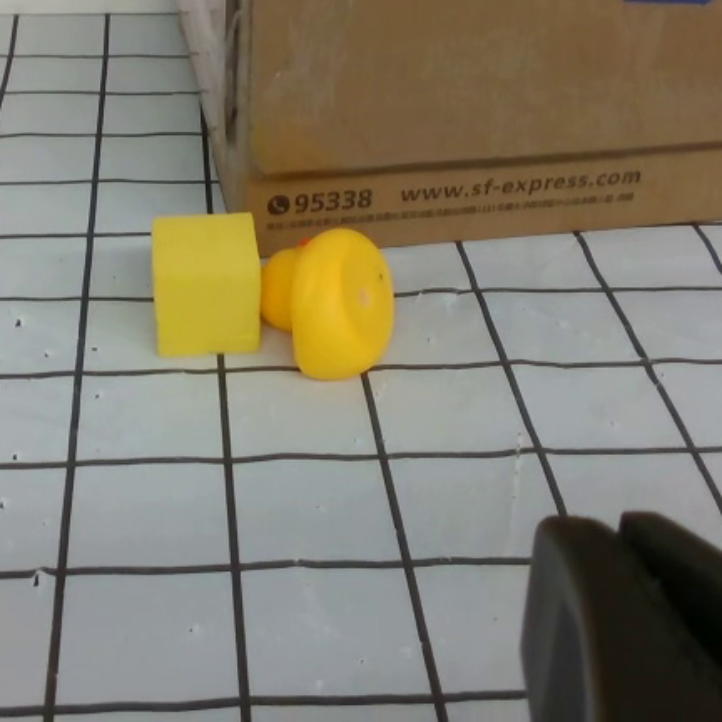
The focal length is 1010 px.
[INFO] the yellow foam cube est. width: 3.5cm
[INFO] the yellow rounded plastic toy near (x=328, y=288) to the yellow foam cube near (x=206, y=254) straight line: 4.3cm
